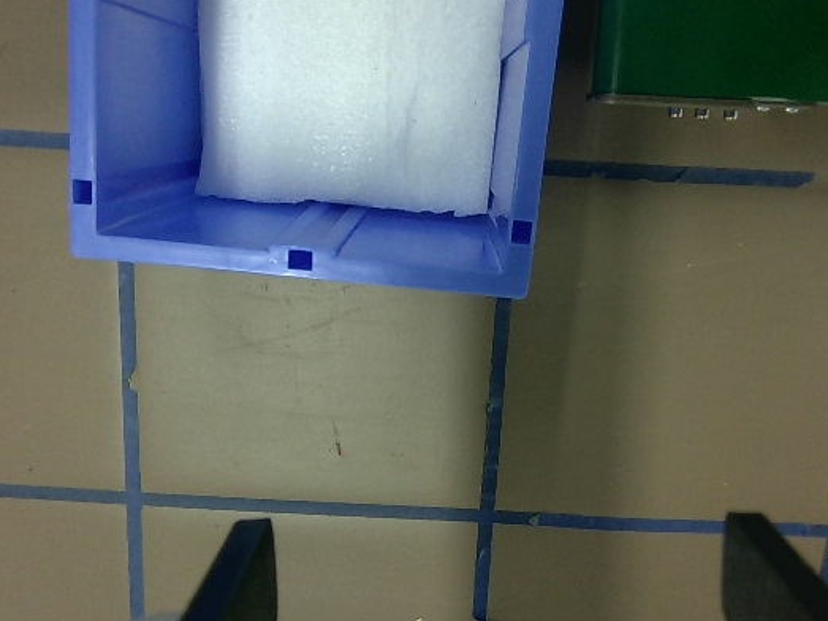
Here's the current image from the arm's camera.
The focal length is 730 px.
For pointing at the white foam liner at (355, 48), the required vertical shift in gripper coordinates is up.
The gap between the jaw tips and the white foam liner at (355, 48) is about 30.6 centimeters.
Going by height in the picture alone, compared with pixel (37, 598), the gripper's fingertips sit higher.
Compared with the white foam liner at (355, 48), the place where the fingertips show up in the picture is lower.
